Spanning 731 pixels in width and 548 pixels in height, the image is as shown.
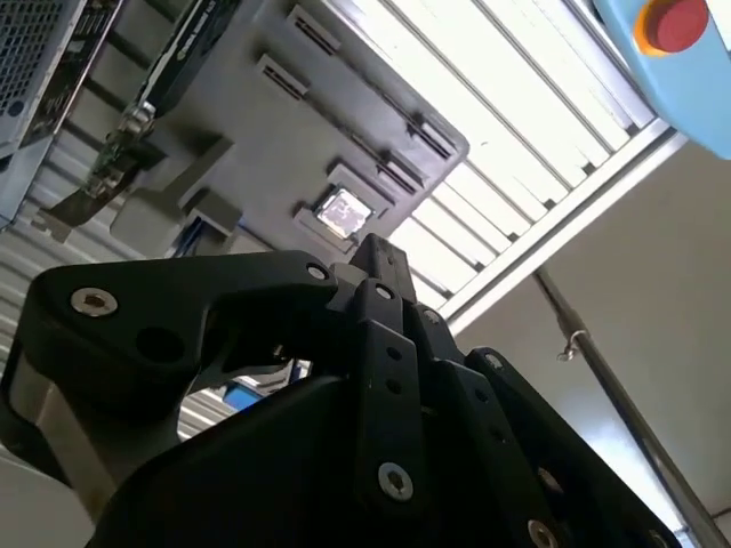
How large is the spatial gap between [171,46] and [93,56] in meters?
0.106

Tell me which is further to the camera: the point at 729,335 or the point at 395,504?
the point at 729,335

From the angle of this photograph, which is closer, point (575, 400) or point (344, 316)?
point (344, 316)

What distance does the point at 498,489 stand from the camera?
0.067 metres

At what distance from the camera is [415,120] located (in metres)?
0.330

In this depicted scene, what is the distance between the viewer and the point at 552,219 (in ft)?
1.260

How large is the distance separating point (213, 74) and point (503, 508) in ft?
1.085

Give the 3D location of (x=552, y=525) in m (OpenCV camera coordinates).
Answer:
(0.027, 0.037, 0.065)

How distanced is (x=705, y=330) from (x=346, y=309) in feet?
5.627

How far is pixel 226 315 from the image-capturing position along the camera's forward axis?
0.297ft

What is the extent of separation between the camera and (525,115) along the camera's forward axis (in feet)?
1.115

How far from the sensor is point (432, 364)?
0.101 metres

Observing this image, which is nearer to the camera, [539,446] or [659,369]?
[539,446]

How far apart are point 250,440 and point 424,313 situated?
66 mm

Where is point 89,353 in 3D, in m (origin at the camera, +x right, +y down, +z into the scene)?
(-0.039, 0.011, 0.064)

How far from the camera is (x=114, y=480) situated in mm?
60

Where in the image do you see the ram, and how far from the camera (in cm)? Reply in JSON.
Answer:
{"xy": [189, 47], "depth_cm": 24.3}

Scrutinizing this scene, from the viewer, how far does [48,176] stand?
0.363 metres
